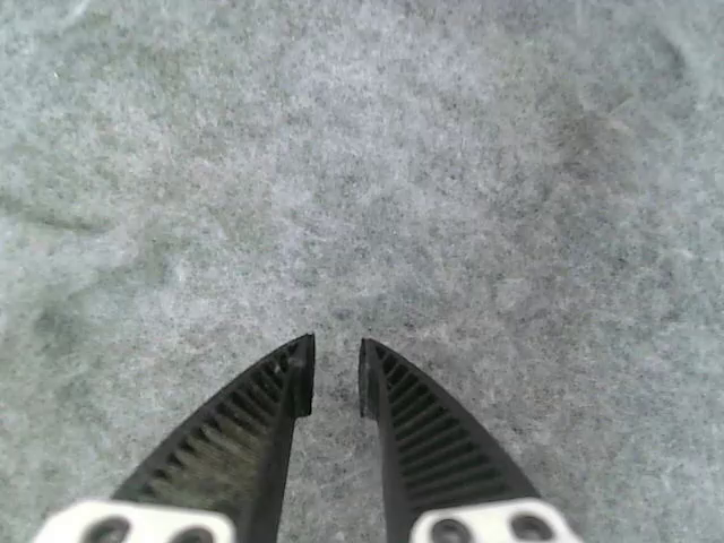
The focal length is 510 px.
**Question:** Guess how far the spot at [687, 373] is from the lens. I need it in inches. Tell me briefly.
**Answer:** Approximately 5.8 inches.

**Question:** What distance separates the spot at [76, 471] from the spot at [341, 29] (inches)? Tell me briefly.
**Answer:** Straight line: 5.4 inches.

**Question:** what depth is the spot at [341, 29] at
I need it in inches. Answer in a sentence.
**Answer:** I'd estimate 5.8 inches.

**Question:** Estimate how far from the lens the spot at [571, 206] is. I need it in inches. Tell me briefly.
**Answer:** Roughly 5.8 inches from the viewpoint.

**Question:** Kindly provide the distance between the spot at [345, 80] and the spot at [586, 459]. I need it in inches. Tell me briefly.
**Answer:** Best guess: 4.9 inches.

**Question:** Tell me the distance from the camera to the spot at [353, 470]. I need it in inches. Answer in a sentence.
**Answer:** I'd estimate 5.3 inches.

